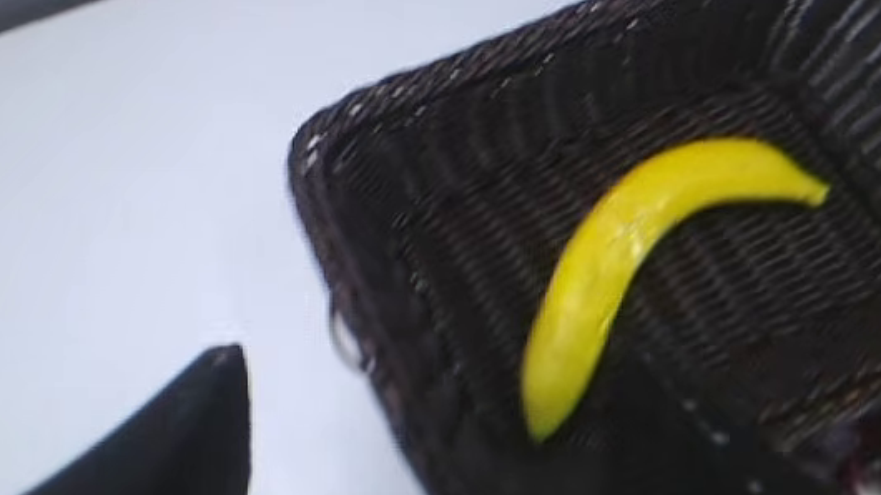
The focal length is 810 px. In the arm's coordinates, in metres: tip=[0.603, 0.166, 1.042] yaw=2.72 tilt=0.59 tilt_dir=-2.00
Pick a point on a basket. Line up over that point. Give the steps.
Basket: at (446, 183)
Spot straight below the gripper: (420, 391)
Error right in the picture ≈ 0.014 m
Error up in the picture ≈ 0.101 m
Picture right, in the arm's axes = (cos(yaw), sin(yaw)) = (cos(2.72), sin(2.72)) = (-0.912, 0.409)
Picture up, in the arm's axes = (-sin(yaw), cos(yaw)) = (-0.409, -0.912)
Move = error right × picture right + error up × picture up = 0.014 × (-0.912, 0.409) + 0.101 × (-0.409, -0.912) = (-0.054, -0.086) m
New position = tip + move = (0.603, 0.166) + (-0.054, -0.086) = (0.549, 0.080) m
Distance to move = √((-0.054)² + (-0.086)²) = 0.102 m
Lined up before the move (within 0.02 m)? 0.102 ≥ 0.02, so no
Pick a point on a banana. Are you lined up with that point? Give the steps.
Banana: at (700, 175)
Spot straight below the gripper: (420, 391)
Error right in the picture ≈ 0.129 m
Error up in the picture ≈ 0.097 m
Picture right, in the arm's axes = (cos(yaw), sin(yaw)) = (cos(2.72), sin(2.72)) = (-0.912, 0.409)
Picture up, in the arm's axes = (-sin(yaw), cos(yaw)) = (-0.409, -0.912)
Move = error right × picture right + error up × picture up = 0.129 × (-0.912, 0.409) + 0.097 × (-0.409, -0.912) = (-0.157, -0.036) m
New position = tip + move = (0.603, 0.166) + (-0.157, -0.036) = (0.446, 0.130) m
Distance to move = √((-0.157)² + (-0.036)²) = 0.161 m
Lined up (within 0.02 m)? 0.161 ≥ 0.02, so no
